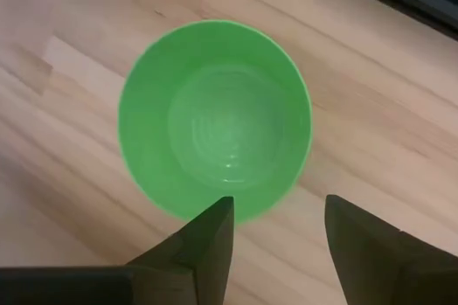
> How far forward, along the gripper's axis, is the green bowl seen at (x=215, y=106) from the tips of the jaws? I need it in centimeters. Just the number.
11.0
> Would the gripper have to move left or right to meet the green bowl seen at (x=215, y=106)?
left
